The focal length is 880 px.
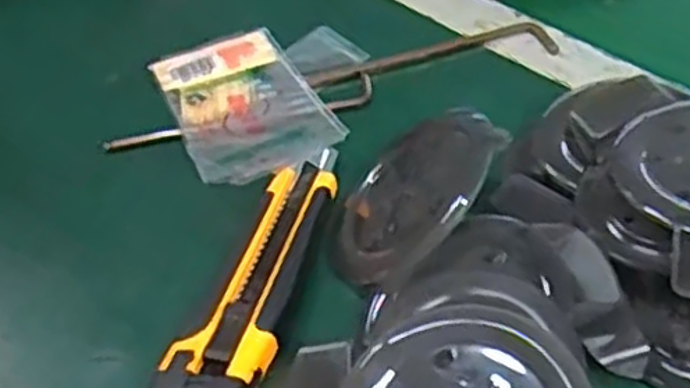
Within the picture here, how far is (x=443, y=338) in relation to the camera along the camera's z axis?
301 mm

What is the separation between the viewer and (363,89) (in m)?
0.477

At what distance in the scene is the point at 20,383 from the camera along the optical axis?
0.373m

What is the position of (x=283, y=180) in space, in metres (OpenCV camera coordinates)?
(-0.028, -0.006, 0.417)

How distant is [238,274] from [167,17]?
0.234m

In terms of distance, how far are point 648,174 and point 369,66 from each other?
0.655 ft

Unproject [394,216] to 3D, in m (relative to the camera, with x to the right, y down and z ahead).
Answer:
(0.022, 0.010, 0.384)

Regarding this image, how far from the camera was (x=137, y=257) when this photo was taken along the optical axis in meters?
0.410

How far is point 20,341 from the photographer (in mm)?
389

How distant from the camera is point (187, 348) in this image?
349mm

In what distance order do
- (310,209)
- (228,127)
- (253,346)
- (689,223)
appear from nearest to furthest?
(689,223) → (253,346) → (310,209) → (228,127)

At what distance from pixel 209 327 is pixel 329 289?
53 mm

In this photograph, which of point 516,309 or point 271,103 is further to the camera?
point 271,103

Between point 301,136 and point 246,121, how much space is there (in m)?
0.038

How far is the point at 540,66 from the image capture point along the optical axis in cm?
48.1

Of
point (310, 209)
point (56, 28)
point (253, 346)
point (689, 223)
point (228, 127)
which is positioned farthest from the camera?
point (56, 28)

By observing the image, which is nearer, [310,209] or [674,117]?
[674,117]

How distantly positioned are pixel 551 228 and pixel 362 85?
0.561ft

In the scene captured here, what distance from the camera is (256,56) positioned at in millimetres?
506

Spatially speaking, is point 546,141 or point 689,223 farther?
point 546,141

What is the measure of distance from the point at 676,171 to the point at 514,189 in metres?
0.083

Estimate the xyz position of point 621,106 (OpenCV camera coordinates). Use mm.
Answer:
(122, -39, 380)

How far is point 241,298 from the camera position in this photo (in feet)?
1.206
